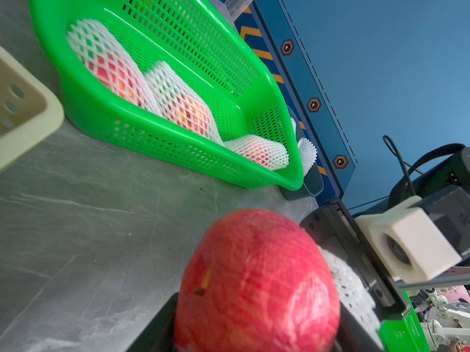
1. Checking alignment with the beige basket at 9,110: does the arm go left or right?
left
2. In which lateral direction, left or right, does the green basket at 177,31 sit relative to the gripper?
left
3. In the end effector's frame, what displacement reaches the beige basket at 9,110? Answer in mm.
160 millimetres to the left; 66 millimetres up; 82 millimetres forward
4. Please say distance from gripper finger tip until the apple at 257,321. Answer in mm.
about 39 millimetres
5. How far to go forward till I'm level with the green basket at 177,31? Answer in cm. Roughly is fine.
about 35 centimetres
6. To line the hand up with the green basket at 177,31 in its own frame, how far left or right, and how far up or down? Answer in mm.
123 millimetres to the left; 139 millimetres up
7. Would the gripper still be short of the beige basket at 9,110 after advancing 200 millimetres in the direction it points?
no
